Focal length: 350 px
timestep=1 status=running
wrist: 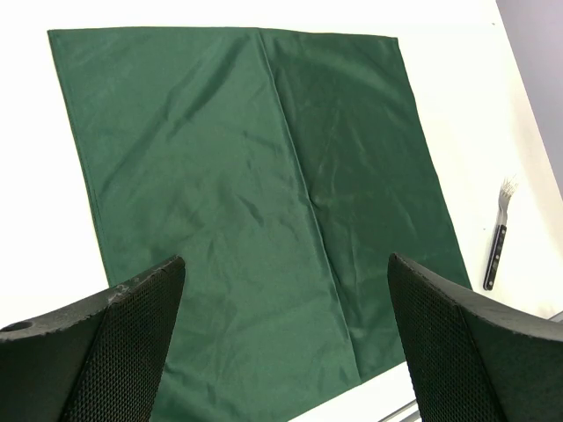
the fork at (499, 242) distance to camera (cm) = 56.8
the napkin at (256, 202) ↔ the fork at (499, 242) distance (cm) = 42.3
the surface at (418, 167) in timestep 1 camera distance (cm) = 52.8
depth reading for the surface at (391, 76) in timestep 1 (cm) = 53.8
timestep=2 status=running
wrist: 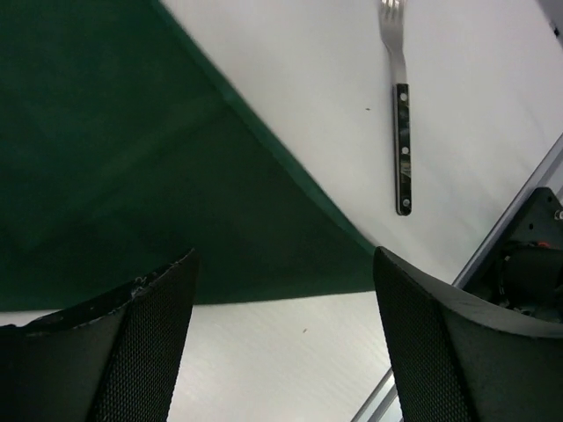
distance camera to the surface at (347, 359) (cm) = 29.5
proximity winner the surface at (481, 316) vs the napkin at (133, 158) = surface at (481, 316)
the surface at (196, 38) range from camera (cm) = 24.7
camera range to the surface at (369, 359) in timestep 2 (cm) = 30.3
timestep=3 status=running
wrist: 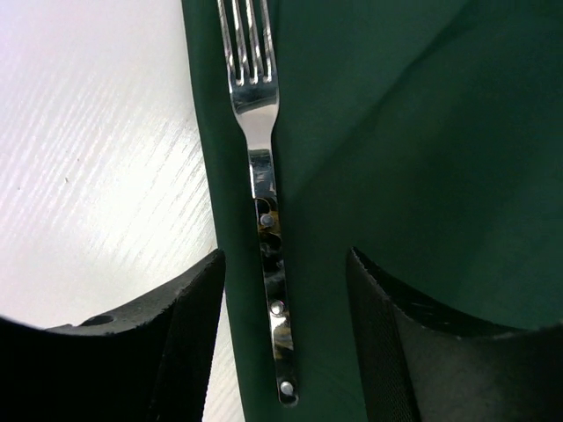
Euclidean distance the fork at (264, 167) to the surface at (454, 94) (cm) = 10.3
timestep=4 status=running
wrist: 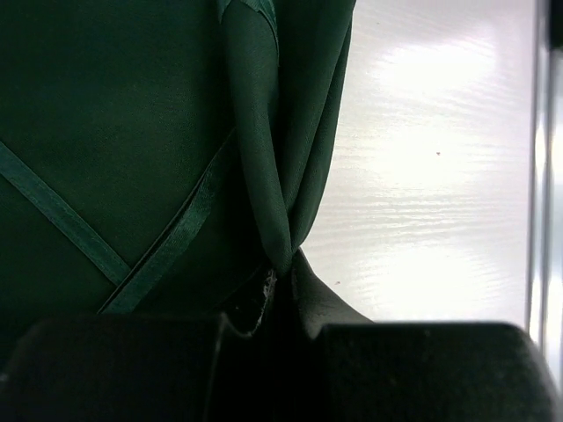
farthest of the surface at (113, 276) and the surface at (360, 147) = surface at (360, 147)
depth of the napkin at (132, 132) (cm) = 12.9
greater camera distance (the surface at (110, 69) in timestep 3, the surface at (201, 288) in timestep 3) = surface at (110, 69) in timestep 3
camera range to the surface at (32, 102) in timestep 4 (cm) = 11.5
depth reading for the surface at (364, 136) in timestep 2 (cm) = 29.5
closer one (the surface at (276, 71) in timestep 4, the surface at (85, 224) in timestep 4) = surface at (85, 224) in timestep 4
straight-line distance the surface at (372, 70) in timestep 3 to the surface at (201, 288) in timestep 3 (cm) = 13.4
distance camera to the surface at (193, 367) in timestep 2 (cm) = 25.2
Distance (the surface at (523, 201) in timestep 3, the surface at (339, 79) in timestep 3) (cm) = 11.5
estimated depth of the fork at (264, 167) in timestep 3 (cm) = 17.6
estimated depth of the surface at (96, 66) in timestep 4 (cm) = 12.3
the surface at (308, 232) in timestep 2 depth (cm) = 27.8
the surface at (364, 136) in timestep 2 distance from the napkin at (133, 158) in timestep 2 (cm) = 18.4
